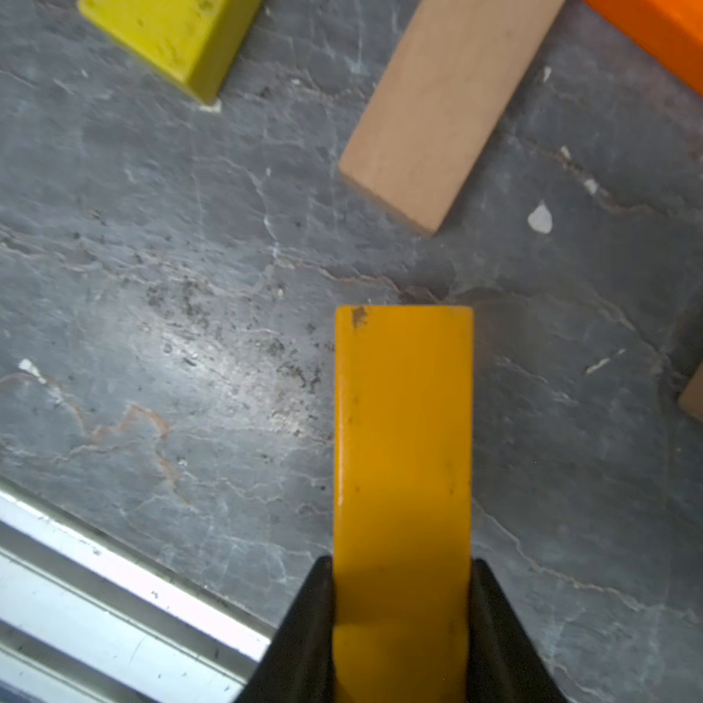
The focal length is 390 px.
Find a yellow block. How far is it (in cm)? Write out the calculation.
Pixel: (403, 350)
Edge pixels: (335, 503), (470, 505)
Apparent size = sqrt((470 - 335)^2 + (505 - 503)^2) = 135 px
Actual size ≈ 2.7 cm
Distance = focal length * actual size / apparent size = 390 * 2.7 / 135 = 7.8 cm
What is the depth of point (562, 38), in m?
0.109
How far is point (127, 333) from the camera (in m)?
0.116
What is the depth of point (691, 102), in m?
0.112
